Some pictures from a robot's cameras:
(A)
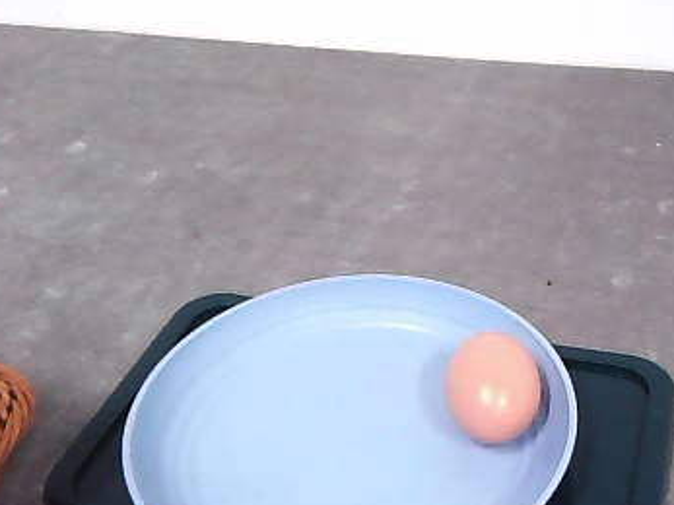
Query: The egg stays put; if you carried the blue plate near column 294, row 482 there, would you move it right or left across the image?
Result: right
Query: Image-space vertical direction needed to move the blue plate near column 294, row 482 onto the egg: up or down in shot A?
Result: up
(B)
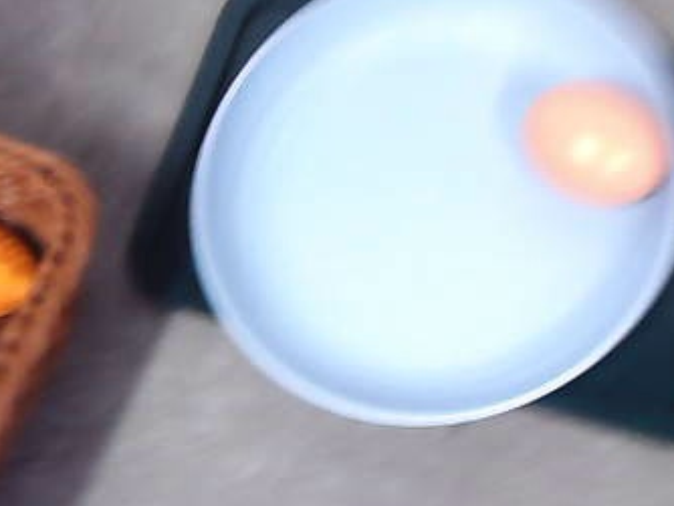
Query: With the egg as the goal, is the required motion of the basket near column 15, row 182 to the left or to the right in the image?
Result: right
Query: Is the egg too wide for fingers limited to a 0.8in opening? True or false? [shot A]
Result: true
